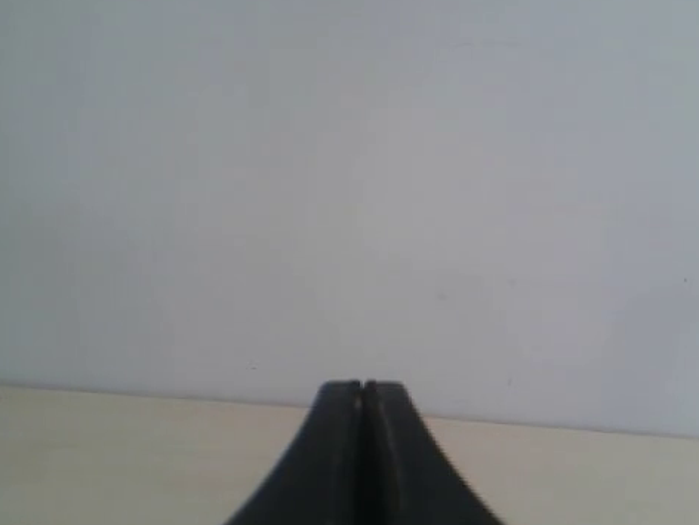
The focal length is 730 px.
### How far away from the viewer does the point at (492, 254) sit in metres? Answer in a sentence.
The point at (492, 254) sits about 0.663 meters away.

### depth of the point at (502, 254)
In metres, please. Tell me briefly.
Somewhere near 0.664 meters.

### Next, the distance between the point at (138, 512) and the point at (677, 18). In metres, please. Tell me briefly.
Roughly 0.564 meters in a straight line.

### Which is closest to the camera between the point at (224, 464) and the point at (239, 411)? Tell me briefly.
Looks like the point at (224, 464).

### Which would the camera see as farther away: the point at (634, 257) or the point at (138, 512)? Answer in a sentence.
The point at (634, 257) is further.

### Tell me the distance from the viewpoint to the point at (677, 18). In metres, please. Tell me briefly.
0.597 meters, roughly.

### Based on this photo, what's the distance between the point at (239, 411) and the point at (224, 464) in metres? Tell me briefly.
Close to 0.096 meters.

